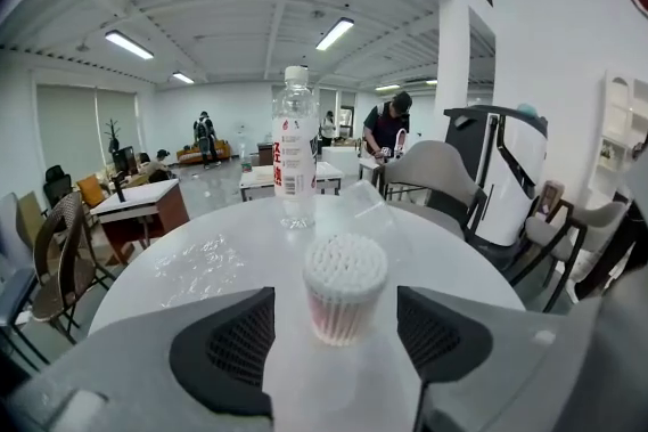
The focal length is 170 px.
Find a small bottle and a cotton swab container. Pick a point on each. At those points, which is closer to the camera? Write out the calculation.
Small bottle: pixel (294, 107), depth ≈ 19.1 cm
Cotton swab container: pixel (339, 293), depth ≈ 8.0 cm
Comparison: 8.0 < 19.1
Closer: cotton swab container
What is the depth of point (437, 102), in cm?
148.6
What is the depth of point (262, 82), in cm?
449.7
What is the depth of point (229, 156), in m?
5.099
